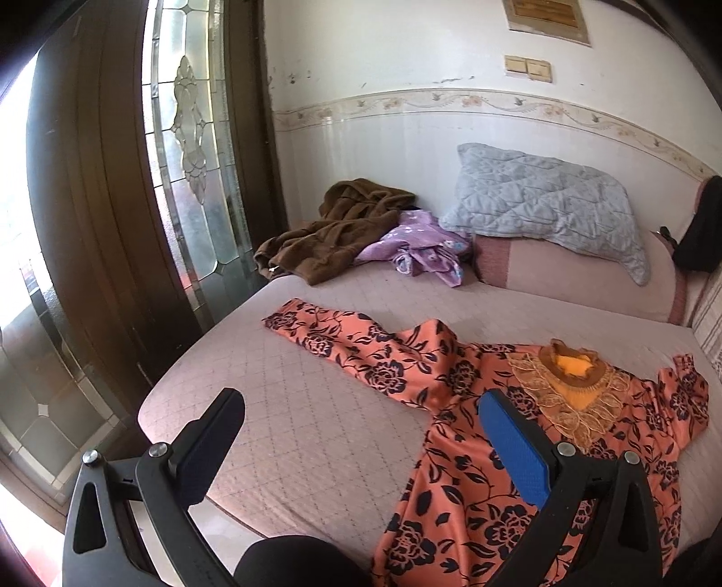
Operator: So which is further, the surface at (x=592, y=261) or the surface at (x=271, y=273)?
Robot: the surface at (x=271, y=273)
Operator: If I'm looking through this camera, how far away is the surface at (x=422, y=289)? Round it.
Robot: about 68 cm
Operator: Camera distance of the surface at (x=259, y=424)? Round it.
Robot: about 37 cm
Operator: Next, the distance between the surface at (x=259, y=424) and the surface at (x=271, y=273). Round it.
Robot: about 57 cm
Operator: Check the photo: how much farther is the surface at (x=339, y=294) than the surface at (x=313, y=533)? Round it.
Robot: about 45 cm
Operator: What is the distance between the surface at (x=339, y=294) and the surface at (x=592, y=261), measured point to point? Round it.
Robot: about 70 cm
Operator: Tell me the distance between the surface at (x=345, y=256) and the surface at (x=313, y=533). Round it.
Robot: about 65 cm
